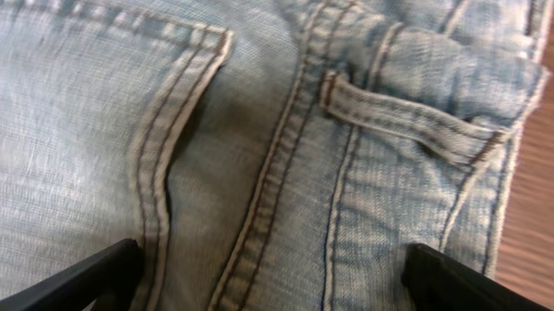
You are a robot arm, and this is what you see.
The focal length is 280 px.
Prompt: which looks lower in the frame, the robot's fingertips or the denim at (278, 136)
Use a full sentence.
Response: The robot's fingertips are lower in the frame.

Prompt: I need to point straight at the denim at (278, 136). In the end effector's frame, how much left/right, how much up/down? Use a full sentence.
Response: To center the denim at (278, 136) on the tool axis, the gripper moves 0.1 cm right and 3.1 cm up.

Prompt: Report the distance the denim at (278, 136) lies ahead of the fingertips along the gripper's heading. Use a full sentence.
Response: The axial distance from the jaws to the denim at (278, 136) is 3.1 cm.

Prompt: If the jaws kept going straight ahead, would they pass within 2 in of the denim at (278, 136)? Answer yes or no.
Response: Yes

